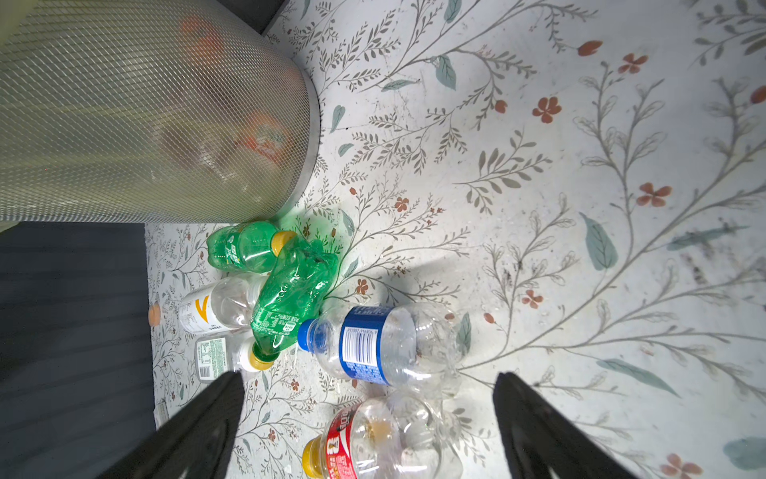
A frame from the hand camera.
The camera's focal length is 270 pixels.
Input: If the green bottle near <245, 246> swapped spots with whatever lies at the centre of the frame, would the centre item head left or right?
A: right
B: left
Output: B: left
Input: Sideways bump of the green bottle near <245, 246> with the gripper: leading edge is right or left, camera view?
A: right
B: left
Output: B: left
